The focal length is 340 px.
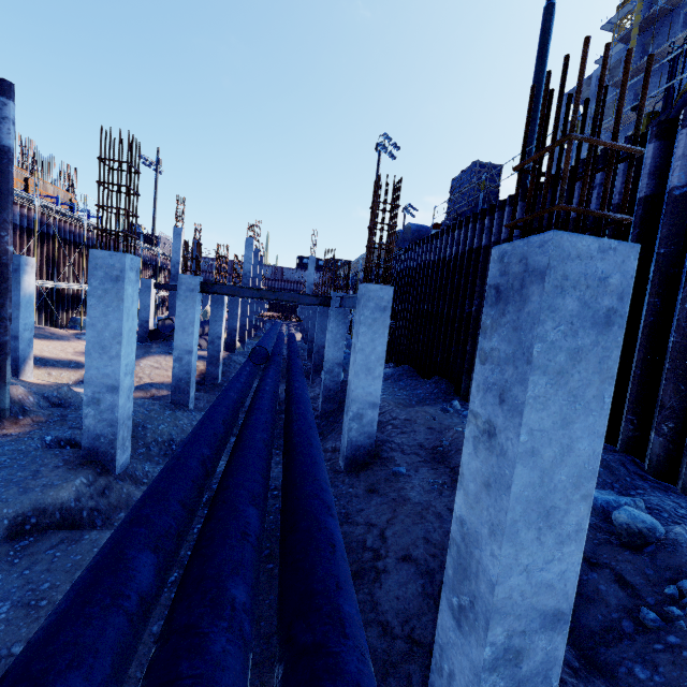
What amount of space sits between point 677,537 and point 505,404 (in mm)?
3140

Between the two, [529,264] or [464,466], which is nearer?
[529,264]

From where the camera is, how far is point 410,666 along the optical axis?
325 centimetres

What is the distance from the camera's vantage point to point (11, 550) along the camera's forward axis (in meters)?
4.54

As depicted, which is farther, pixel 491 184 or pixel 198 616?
pixel 491 184

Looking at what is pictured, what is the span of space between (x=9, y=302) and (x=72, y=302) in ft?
61.4

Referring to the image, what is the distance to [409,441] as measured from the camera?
783cm

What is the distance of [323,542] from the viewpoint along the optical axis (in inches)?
130

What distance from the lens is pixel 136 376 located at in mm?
15531

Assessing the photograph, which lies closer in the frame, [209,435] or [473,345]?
[209,435]

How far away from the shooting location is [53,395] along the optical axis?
9070mm

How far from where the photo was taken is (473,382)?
8.74 ft

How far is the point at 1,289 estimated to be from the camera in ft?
23.5

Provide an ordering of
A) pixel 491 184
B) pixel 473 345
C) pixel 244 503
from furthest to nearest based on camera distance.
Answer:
pixel 491 184 > pixel 473 345 > pixel 244 503

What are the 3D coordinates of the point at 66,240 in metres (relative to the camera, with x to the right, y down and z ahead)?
(-17.19, -6.35, 21.28)

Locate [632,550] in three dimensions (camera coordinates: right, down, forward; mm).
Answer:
(3120, 2229, 3705)

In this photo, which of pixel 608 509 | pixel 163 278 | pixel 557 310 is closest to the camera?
pixel 557 310

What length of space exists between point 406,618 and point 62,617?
3.15 metres

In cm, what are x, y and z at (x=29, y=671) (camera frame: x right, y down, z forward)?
(-179, 187, 195)

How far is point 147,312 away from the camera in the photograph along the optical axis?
66.2ft

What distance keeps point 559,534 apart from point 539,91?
12.6 m

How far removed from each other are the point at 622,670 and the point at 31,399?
37.3ft

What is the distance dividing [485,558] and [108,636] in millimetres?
2562
